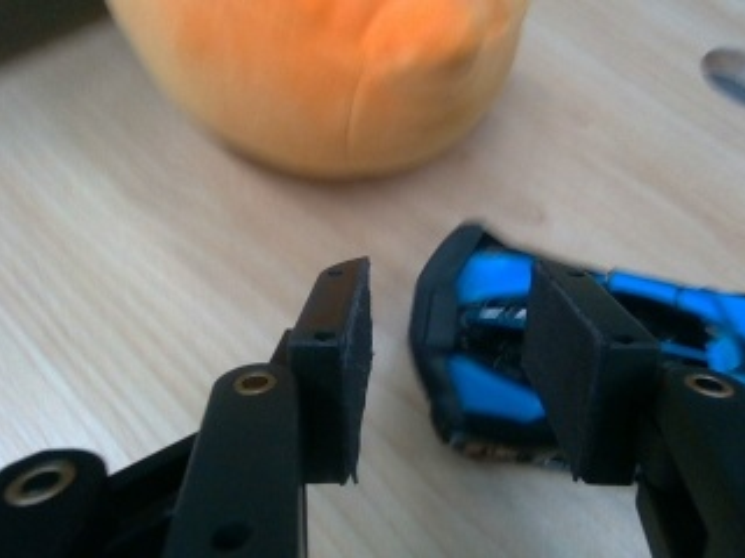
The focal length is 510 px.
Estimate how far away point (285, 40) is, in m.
0.140
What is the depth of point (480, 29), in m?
0.162
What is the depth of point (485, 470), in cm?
15.9
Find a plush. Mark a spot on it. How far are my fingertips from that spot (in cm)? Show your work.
Where the fingertips would meet: pixel (439, 307), depth ≈ 11.2 cm
Plush: pixel (341, 87), depth ≈ 15.2 cm
Ahead = object depth - fingertip depth = 15.2 - 11.2 = 4.0 cm
Right of the fingertips ≈ -2.6 cm
Down from the fingertips ≈ -6.4 cm
Distance = √(ahead² + right² + down²) = √(4.0² + (-2.6)² + (-6.4)²) = 8.0 cm
